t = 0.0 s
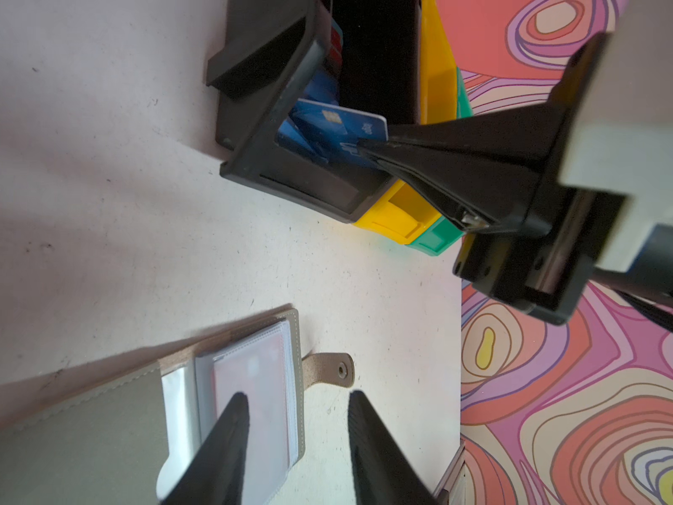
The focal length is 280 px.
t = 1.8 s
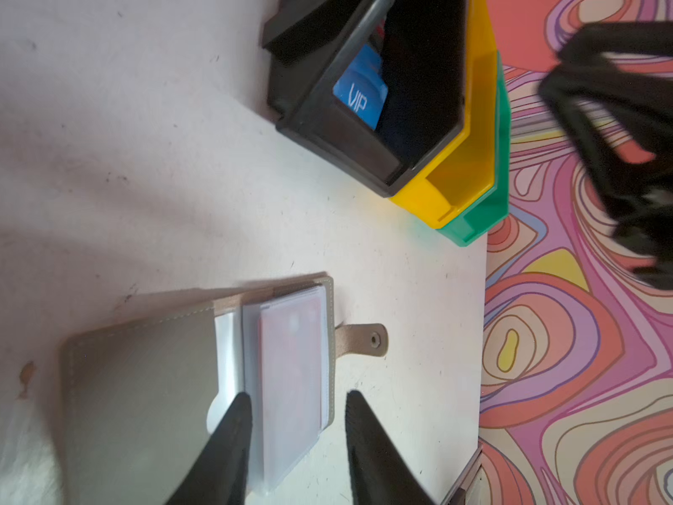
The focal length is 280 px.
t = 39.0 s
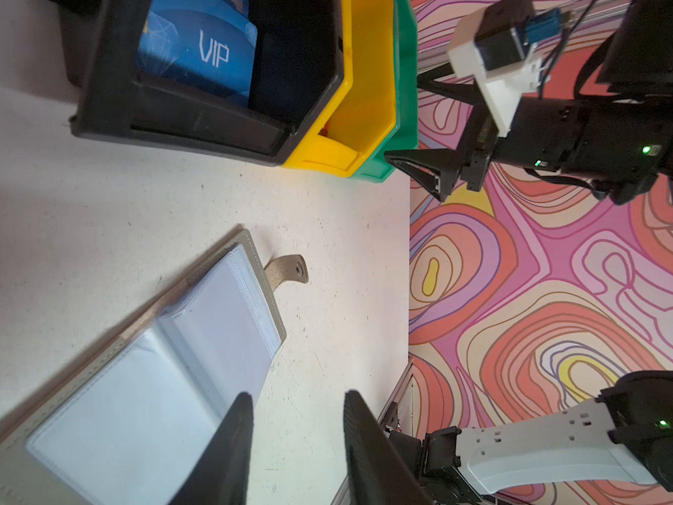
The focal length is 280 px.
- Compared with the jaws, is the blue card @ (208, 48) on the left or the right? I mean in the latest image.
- left
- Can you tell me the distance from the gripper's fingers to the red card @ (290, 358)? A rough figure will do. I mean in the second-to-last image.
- 3 inches
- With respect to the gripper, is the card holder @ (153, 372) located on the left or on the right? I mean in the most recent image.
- left
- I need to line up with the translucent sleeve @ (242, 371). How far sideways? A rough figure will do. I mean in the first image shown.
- left: 1 inch
